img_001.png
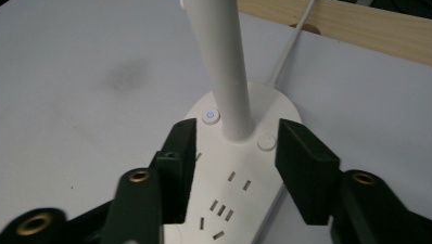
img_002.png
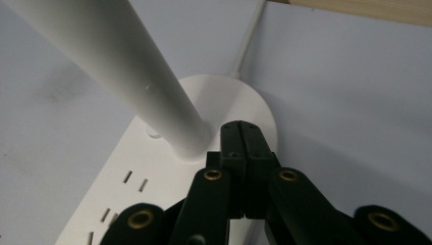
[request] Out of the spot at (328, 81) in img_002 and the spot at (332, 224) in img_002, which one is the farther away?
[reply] The spot at (328, 81) in img_002 sits farther back.
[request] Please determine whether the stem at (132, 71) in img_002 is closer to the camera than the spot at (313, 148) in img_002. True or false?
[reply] True
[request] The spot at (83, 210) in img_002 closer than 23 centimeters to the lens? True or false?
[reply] True
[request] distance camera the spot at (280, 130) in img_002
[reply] Approximately 15.9 centimeters.
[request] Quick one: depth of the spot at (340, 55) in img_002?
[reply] 17.2 centimeters from the camera.
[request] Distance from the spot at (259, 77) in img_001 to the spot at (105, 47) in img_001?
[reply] My estimate is 22.8 centimeters.
